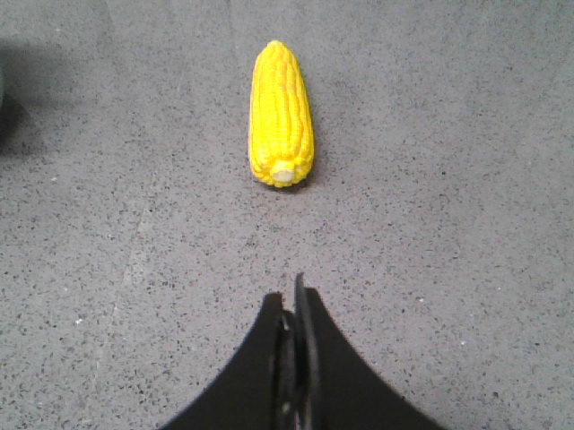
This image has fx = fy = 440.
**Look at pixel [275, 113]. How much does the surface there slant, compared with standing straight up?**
84 deg

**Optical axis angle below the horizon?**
52 deg

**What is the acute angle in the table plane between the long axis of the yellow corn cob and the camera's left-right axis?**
87 deg

